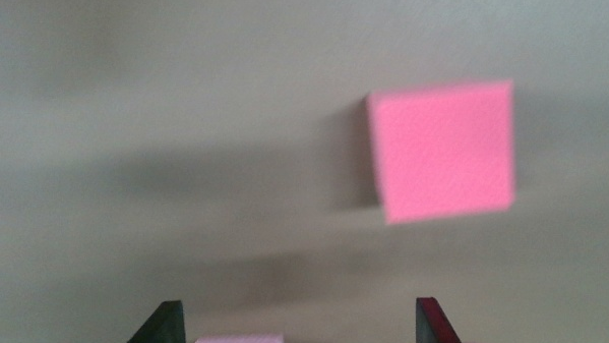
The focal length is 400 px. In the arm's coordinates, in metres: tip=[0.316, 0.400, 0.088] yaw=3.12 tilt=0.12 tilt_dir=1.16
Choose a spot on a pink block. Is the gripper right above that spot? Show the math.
Pink block: at (441, 138)
Spot straight below the gripper: (316, 219)
Gap right in the image ~ 0.064 m
Gap up in the image ~ 0.063 m
Image right, in the arm's axes = (cos(yaw), sin(yaw)) = (cos(3.12), sin(3.12)) = (-1.000, 0.022)
Image up, in the arm's axes = (-sin(yaw), cos(yaw)) = (-0.022, -1.000)
Move = gap right * image right + gap up * image up = 0.064 * (-1.000, 0.022) + 0.063 * (-0.022, -1.000) = (-0.065, -0.062) m
New position = tip + move = (0.316, 0.400) + (-0.065, -0.062) = (0.251, 0.338) m
Length of the move = sqrt((-0.065)**2 + (-0.062)**2) = 0.090 m
Lined up (within 0.02 m)? 0.090 >= 0.02, so no
